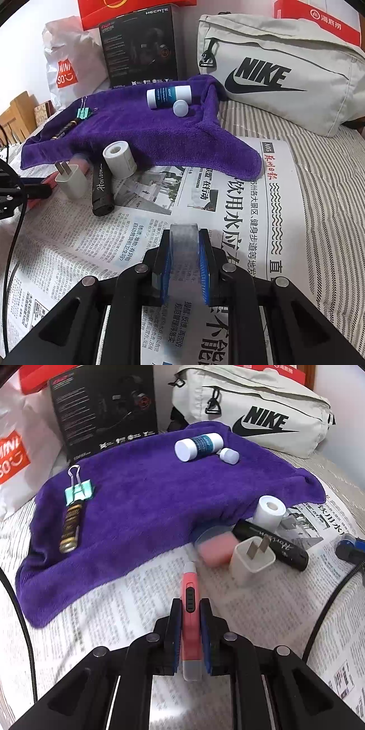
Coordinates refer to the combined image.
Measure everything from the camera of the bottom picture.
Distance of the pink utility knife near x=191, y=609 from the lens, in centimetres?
~10.6 centimetres
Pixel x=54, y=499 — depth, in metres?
~0.195 metres
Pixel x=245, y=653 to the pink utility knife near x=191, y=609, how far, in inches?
~2.0 inches
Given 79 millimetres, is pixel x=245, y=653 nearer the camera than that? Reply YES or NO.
YES
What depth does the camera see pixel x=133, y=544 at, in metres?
~0.127 metres
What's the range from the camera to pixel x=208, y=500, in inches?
~5.3 inches
